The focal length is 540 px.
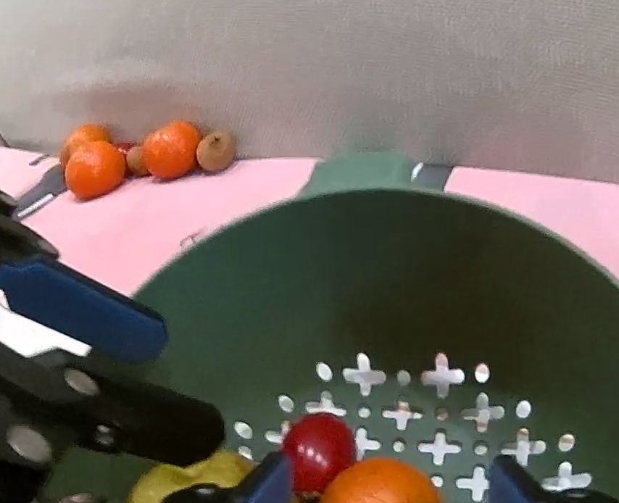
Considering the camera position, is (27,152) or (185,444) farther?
(27,152)

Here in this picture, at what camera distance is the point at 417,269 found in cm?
17.1

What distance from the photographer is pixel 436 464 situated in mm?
183

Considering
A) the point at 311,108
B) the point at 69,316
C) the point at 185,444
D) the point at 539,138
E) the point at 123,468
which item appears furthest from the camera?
the point at 311,108

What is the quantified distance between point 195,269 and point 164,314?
0.02 meters

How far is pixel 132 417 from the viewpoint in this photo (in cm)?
11.1

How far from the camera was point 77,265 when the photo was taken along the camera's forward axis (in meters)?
0.33

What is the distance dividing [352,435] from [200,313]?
71mm

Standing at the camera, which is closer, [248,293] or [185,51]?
[248,293]

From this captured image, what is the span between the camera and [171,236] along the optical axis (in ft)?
1.03

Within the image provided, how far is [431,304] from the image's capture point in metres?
0.18

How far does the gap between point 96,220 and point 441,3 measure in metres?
0.26

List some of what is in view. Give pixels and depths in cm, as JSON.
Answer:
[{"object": "green colander", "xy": [430, 298], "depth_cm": 17.7}, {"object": "small red tomato", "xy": [319, 449], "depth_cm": 17.9}]

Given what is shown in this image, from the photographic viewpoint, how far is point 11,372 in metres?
0.09

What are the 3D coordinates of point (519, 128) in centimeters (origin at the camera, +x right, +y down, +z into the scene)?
(10.9, -6.9, 27.2)

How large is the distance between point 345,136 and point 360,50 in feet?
0.18

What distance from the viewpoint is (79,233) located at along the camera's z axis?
359 mm

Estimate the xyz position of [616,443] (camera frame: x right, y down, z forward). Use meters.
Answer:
(0.086, 0.053, 0.129)
